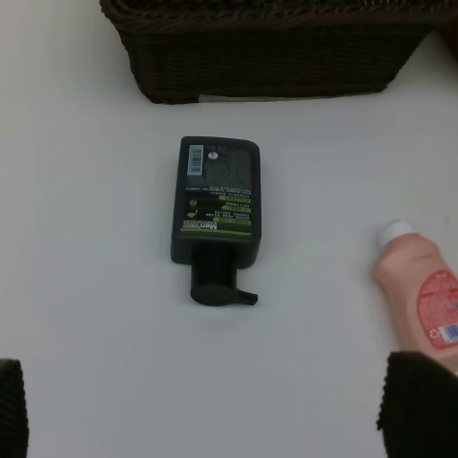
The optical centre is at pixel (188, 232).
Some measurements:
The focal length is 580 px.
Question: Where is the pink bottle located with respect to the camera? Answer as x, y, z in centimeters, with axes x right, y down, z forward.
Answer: (16.1, 5.6, 37.7)

